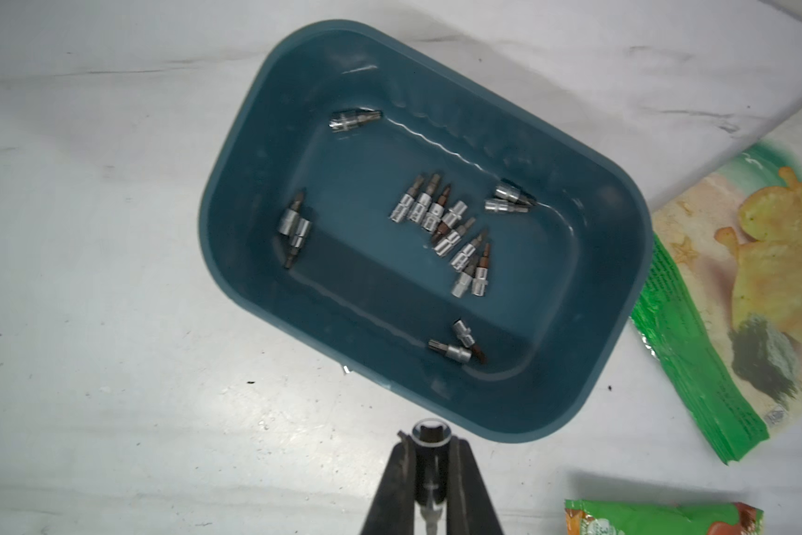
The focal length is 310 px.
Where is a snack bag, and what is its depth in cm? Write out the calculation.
Position in the image: (612, 531)
Opposite edges: (567, 529), (760, 529)
Size in pixels = 760 - 567 = 193 px
True size ≈ 14.8 cm
Distance = focal length · true size / size in pixels = 310 · 14.8 / 193 = 23.8 cm
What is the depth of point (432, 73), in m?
0.18
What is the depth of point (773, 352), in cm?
23.3
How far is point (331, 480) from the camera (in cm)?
24.7
